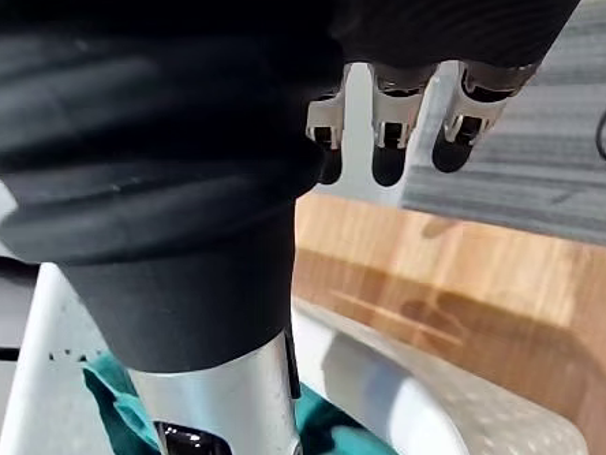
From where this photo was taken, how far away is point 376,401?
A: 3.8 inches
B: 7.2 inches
A
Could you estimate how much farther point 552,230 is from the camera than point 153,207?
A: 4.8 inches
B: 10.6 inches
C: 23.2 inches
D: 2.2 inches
C
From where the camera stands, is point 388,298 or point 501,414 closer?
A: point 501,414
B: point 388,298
A
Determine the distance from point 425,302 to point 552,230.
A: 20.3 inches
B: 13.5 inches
A
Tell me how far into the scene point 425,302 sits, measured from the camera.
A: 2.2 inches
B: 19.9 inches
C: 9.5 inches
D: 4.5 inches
C
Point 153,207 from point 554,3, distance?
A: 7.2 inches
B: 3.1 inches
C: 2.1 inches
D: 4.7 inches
B
